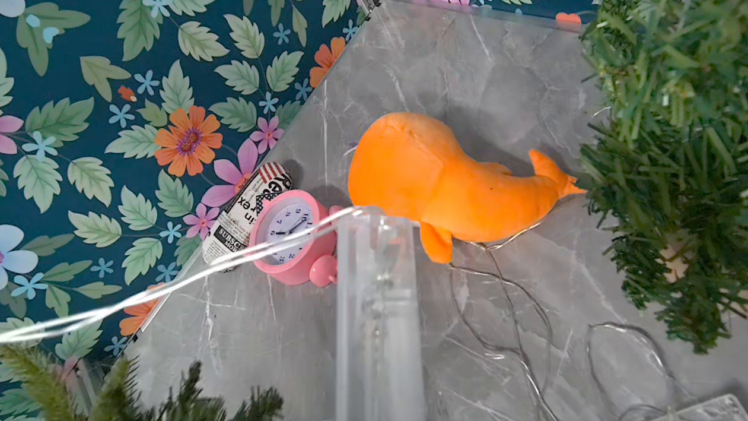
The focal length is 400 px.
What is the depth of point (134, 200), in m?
0.58
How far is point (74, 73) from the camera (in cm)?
47.8
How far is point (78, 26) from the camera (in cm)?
46.3
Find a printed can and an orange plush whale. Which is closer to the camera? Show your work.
Printed can: pixel (244, 217), depth: about 53.6 cm
Orange plush whale: pixel (448, 180), depth: about 37.1 cm
Comparison: 37.1 < 53.6
Closer to the camera: orange plush whale
